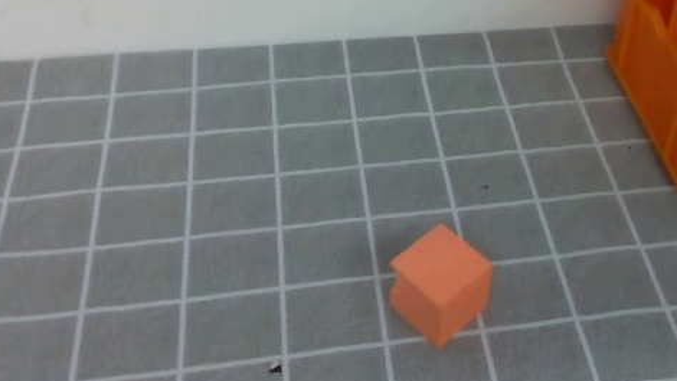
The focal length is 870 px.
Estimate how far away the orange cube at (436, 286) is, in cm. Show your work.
Real size: about 5.0 cm
Edge pixels: (407, 320), (471, 247)
Size in pixels = sqrt((471 - 407)^2 + (320 - 247)^2) = 97 px
Depth = focal length * real size / size in pixels = 870 * 5.0 / 97 = 44.8 cm
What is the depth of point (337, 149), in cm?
53.8
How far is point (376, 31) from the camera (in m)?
0.617
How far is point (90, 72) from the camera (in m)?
0.579
